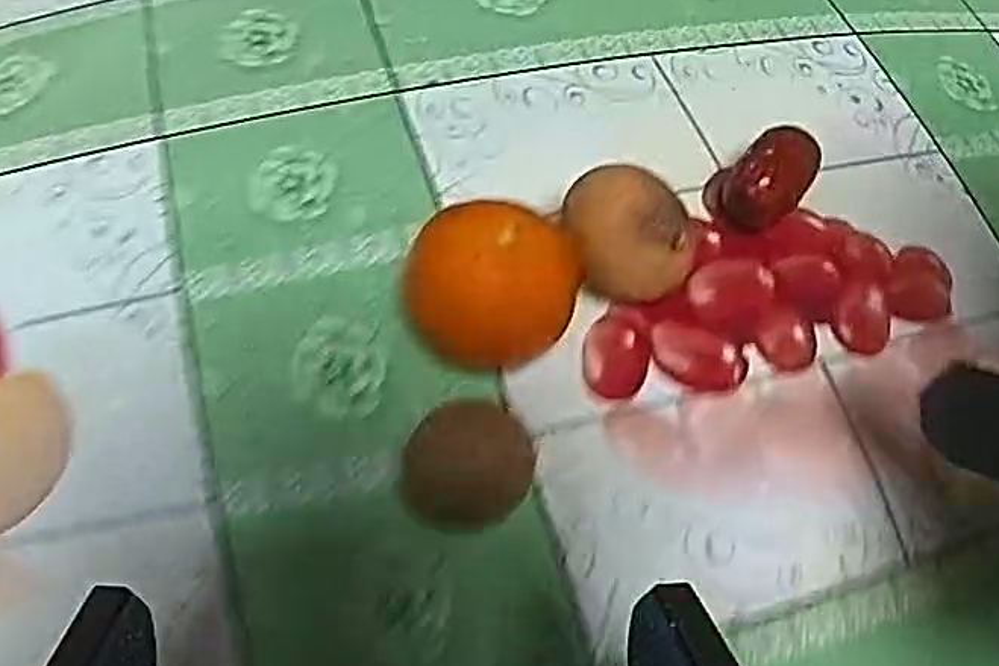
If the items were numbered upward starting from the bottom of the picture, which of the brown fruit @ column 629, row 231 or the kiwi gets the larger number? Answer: the brown fruit
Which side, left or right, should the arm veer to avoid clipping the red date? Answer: left
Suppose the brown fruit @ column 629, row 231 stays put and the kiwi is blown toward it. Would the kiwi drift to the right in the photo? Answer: yes
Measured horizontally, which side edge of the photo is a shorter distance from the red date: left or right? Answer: right
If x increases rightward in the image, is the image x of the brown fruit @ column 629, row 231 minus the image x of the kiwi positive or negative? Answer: positive
